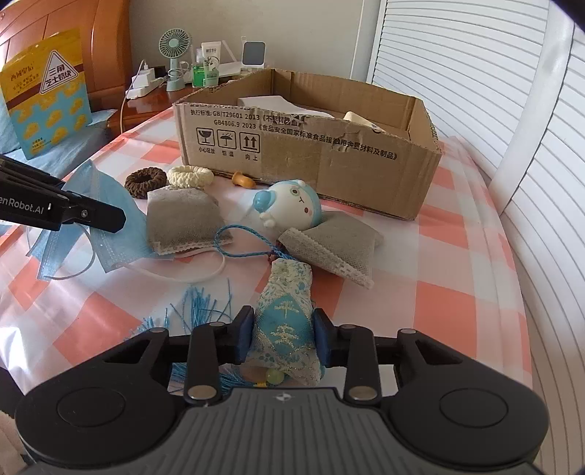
Operator: Please identify which of the blue-and-white brocade sachet at pixel [286, 311] and the blue-and-white round toy at pixel [293, 205] is nearest the camera.
Robot: The blue-and-white brocade sachet
Operator: How far is the blue-and-white round toy at pixel [293, 205] away from the blue-and-white brocade sachet at pixel [286, 311]?
Robot: 9 cm
Operator: Going by depth from the camera, is the surface at [371, 161] the nearer one relative to the mask at pixel [129, 236]?
Robot: Nope
